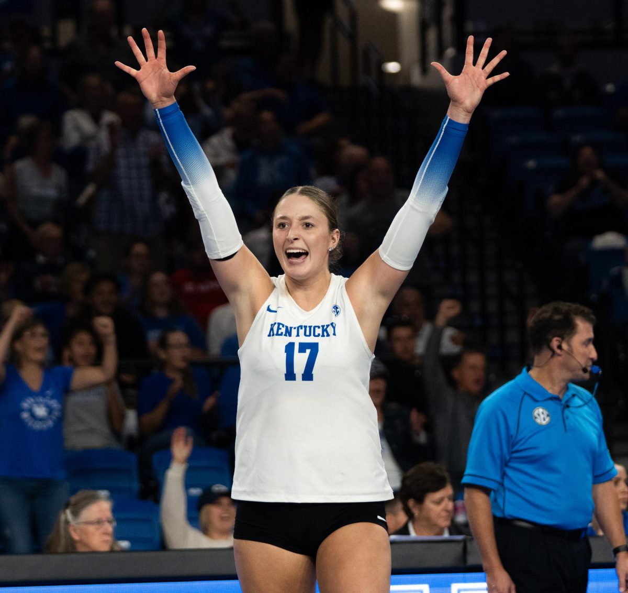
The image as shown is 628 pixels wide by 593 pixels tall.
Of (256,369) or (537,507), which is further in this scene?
(537,507)

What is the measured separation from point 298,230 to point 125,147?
11.9 meters

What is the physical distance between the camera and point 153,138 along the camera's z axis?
18000mm

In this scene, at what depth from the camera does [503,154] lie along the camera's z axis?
21.3 metres

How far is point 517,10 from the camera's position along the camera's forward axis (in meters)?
27.2

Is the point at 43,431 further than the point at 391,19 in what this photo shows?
No

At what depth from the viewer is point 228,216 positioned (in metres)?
5.84

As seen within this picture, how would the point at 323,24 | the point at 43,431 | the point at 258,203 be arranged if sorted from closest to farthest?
the point at 43,431 → the point at 258,203 → the point at 323,24

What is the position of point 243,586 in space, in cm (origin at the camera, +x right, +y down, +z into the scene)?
(-18, 76, 560)

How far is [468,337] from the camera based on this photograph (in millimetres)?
17734

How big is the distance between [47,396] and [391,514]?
2149 mm

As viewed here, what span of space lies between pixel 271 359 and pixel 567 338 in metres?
2.99

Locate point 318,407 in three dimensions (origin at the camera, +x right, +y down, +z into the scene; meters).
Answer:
(0.01, 0.29, 5.59)

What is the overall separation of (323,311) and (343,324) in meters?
0.08

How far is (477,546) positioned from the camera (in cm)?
855

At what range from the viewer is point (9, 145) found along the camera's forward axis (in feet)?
59.3

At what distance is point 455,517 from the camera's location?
11.9 metres

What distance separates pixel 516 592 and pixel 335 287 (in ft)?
8.11

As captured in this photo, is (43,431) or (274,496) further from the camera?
(43,431)

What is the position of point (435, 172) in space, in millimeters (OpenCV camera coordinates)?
(329, -335, 5801)

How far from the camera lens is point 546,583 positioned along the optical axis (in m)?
8.02

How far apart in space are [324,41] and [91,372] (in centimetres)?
1913

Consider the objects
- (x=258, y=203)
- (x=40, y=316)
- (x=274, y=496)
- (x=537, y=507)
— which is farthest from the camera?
(x=258, y=203)
